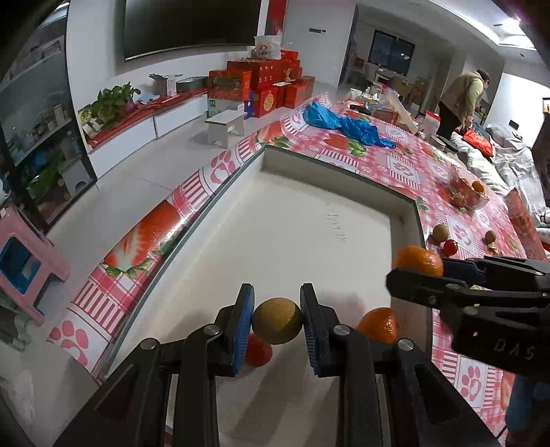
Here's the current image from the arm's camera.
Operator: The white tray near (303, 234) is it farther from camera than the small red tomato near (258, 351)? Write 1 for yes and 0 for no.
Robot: 1
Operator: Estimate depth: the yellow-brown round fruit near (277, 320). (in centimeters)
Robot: Close to 9.9 centimeters.
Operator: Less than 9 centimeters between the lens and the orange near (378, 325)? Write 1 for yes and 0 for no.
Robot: 0
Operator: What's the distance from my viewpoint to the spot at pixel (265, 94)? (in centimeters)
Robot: Looks like 167.5 centimeters.
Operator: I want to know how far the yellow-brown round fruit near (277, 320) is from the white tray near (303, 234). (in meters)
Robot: Just about 0.124 meters.
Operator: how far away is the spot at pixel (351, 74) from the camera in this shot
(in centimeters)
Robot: That's 393.9 centimeters.
